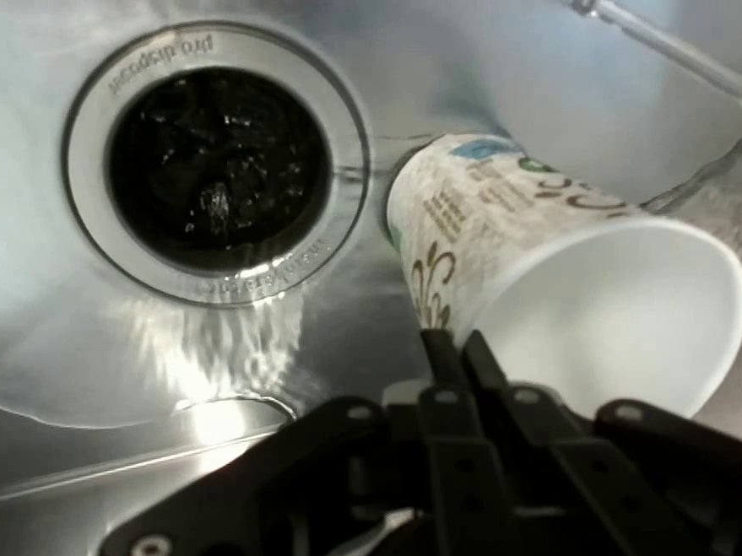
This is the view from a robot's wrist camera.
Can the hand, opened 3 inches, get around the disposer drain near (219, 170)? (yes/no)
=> no
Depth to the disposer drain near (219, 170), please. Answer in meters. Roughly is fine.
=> 0.26 meters
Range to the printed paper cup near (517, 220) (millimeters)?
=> 161 millimeters
